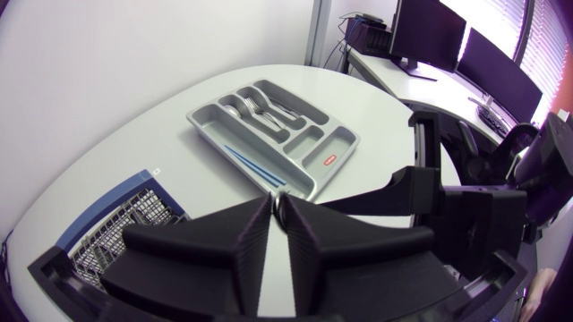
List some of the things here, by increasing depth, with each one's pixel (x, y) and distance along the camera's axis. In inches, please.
white desk: [200, 180], 16.0 in
blue chopstick: [274, 180], 16.5 in
gray cutlery tray: [313, 145], 17.6 in
metal fork: [250, 102], 22.8 in
white desk: [448, 94], 36.4 in

